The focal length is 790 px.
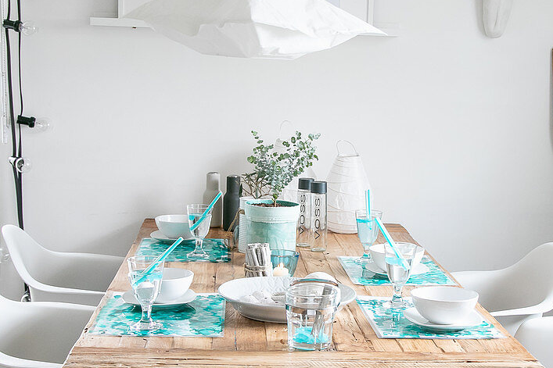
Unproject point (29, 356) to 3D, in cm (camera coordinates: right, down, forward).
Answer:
(-70, 49, 229)

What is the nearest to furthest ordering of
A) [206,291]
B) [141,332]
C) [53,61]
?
[141,332] < [206,291] < [53,61]

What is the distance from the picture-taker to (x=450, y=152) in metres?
3.20

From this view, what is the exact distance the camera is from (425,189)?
10.6ft

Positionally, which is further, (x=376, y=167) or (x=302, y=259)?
(x=376, y=167)

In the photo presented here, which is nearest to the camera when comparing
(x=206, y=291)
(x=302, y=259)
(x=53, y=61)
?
(x=206, y=291)

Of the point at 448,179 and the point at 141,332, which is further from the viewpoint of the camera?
the point at 448,179

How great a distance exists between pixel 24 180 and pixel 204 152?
0.70 meters

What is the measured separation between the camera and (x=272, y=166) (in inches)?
110

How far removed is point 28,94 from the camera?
10.3ft

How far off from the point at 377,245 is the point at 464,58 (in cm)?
104

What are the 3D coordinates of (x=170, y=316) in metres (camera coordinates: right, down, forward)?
(-0.26, 0.32, 1.93)

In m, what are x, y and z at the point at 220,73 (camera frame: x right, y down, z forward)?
(-0.22, -0.43, 3.15)

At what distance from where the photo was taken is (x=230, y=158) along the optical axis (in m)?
3.19

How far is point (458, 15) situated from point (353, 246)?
106 centimetres

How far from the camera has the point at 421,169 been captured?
321 cm

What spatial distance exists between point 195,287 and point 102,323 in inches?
15.3

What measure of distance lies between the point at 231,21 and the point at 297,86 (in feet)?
4.29

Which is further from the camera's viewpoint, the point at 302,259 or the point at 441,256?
the point at 441,256

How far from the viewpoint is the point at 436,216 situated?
10.6ft

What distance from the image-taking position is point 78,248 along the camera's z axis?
3.23 metres

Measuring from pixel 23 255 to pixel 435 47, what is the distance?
1.75 meters

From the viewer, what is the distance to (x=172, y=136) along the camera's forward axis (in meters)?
3.18
